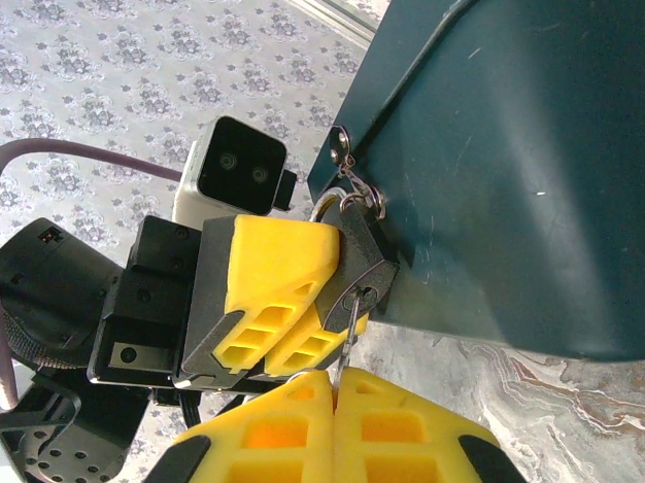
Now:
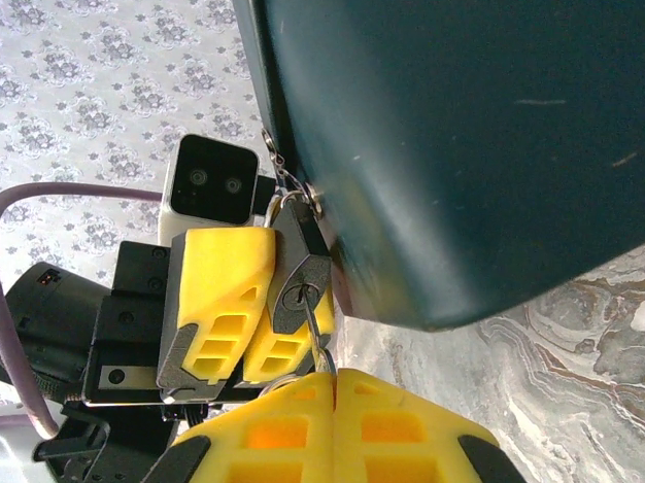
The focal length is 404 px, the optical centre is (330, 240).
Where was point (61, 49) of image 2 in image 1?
[75, 46]
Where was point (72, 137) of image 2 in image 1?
[74, 131]
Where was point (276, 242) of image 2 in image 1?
moved
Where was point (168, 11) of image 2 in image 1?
[185, 25]
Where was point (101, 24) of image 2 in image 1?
[118, 28]
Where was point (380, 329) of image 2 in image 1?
[362, 344]
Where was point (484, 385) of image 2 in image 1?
[461, 395]
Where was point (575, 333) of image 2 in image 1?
hidden
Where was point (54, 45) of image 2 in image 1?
[69, 42]
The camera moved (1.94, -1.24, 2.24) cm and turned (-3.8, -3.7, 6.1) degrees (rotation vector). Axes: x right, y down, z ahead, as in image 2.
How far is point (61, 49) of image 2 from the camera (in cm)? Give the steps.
Match in image 1: (75, 46)
Lens distortion: small
Corrected for the turn = (75, 46) rotated by (3.8, 3.7, -6.1) degrees = (83, 48)
Shift in x = 83 - 61 = 22 px
Pixels from centre = 83 - 330 = -247 px
Depth = (focal length × move right - pixels from centre × move ahead) / shift = (404 × 1.94 - (-247) × 2.24) / 22 = (783.76 - (-553.28)) / 22 = 1337.04 / 22 = 60.8 cm
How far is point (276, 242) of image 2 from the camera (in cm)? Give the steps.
Match in image 1: it moved, so can't triangulate
Estimated depth ≈ 12.6 cm
